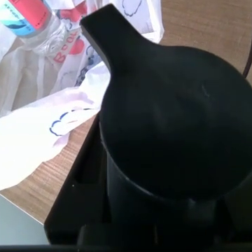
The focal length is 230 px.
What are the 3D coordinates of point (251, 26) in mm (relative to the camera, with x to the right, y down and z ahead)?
(153, -121, 271)

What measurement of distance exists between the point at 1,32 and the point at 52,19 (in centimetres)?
8.2

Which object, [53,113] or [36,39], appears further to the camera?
[36,39]

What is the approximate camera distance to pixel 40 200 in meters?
0.268

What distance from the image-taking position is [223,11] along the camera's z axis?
0.937 ft

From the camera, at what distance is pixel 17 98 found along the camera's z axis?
0.320 m

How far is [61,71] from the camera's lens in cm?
30.0

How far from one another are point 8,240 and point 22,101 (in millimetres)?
854

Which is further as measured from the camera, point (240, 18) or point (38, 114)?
point (240, 18)

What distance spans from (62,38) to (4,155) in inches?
6.39

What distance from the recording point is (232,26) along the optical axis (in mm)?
277

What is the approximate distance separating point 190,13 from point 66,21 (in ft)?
0.530

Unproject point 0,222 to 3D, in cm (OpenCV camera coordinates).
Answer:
(-52.2, 40.1, 94.3)

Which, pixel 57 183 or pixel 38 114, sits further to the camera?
pixel 57 183

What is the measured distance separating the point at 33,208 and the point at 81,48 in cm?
20.9

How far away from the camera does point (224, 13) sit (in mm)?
285

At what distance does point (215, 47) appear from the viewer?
27.5 cm

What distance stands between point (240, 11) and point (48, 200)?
1.084ft

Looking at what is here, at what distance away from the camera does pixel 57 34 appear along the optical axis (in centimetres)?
29.1

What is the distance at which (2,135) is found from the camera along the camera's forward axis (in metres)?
0.216

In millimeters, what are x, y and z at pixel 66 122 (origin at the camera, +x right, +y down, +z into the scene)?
(-58, -3, 223)
